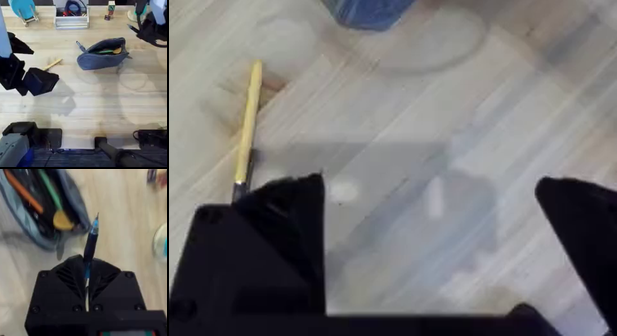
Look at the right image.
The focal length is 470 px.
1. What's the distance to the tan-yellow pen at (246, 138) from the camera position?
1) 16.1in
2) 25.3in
1
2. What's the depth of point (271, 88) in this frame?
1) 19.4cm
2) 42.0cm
2
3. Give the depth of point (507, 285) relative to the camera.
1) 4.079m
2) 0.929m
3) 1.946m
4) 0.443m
4
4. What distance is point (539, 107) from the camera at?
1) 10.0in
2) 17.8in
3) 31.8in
2
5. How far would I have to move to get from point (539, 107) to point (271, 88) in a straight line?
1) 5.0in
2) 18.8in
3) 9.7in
3
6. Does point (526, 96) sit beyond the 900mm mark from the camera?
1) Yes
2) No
2
